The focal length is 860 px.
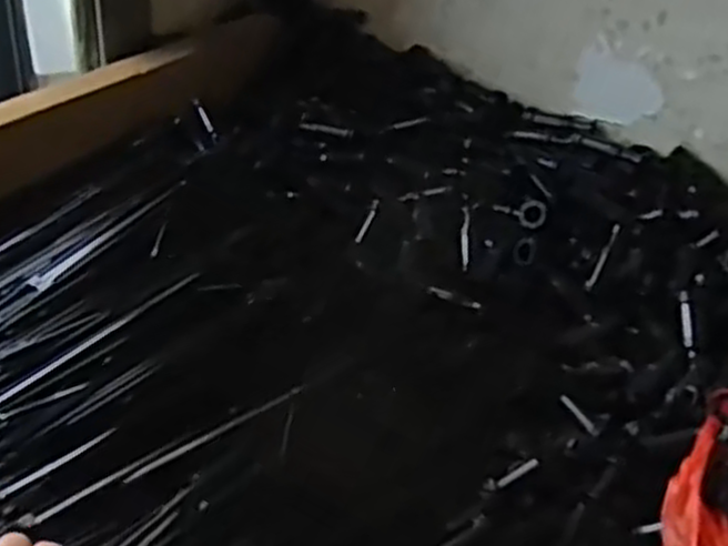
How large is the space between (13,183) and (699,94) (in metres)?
0.608

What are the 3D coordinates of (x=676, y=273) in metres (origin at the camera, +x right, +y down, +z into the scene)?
(0.248, -0.001, 0.735)

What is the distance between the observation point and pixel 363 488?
0.540 meters

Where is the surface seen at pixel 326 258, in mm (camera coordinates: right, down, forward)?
(-31, -12, 684)

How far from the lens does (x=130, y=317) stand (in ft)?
1.992

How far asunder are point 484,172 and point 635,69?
16.0 centimetres

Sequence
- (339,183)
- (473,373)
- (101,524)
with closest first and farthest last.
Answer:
1. (101,524)
2. (473,373)
3. (339,183)

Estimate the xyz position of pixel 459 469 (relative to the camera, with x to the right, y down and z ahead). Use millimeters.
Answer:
(59, 124, 567)

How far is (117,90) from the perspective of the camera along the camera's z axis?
789mm

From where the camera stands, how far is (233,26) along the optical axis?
3.000 feet

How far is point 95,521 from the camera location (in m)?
0.505

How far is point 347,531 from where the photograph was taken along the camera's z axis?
20.78 inches

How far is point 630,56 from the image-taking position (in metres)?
0.803

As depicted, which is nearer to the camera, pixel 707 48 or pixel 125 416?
pixel 125 416

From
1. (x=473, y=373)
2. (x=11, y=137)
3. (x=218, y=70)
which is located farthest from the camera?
(x=218, y=70)

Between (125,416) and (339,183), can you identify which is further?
(339,183)

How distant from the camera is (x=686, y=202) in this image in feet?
2.596

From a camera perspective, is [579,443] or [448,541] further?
[579,443]

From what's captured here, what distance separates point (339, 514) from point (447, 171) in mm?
403

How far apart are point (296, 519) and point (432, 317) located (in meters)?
0.213

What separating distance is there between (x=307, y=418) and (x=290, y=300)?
0.091 m

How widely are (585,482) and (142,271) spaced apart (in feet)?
1.089

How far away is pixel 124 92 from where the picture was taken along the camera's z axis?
31.55 inches
